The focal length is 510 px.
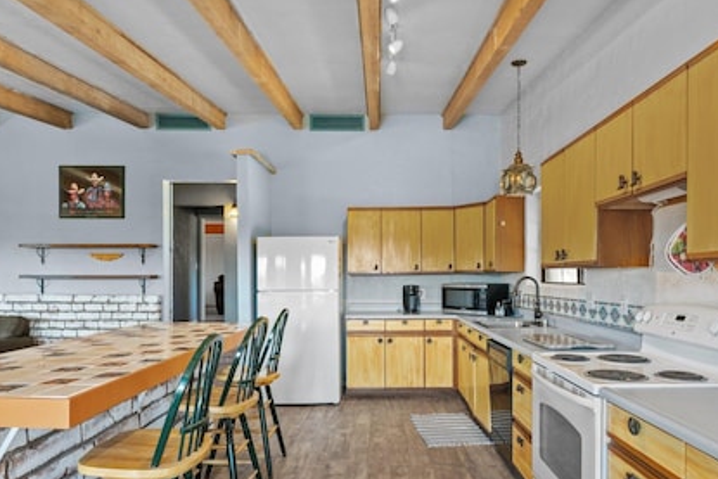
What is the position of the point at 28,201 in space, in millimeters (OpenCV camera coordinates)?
(-3750, -407, 6004)

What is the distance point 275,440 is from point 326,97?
10.8 feet

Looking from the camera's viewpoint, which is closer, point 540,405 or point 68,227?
point 540,405

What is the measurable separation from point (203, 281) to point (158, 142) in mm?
1655

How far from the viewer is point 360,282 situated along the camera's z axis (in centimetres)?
574

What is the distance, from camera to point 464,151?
5835mm

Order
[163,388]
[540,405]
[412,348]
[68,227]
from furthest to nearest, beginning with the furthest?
[68,227] → [412,348] → [163,388] → [540,405]

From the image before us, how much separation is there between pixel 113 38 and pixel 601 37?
3.39 m

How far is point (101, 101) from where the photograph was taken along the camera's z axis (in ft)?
16.8

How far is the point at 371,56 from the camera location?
384 centimetres

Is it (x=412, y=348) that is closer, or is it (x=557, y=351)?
(x=557, y=351)

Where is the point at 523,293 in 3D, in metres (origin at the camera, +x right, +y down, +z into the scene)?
(1.60, 0.53, 4.82)

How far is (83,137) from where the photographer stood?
19.8 feet

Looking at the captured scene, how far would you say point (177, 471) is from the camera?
5.45ft

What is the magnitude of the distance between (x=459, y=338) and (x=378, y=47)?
276cm

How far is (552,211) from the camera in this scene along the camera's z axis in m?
3.20

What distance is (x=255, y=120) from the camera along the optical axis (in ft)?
19.5

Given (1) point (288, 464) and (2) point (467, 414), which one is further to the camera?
(2) point (467, 414)

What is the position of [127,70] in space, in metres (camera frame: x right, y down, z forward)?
(-1.78, -1.29, 4.12)

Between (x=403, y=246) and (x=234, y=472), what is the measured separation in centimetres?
338

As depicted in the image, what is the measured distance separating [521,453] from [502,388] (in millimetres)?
486

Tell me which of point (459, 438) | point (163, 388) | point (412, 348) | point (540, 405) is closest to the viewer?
point (540, 405)

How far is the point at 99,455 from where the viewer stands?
1770 millimetres
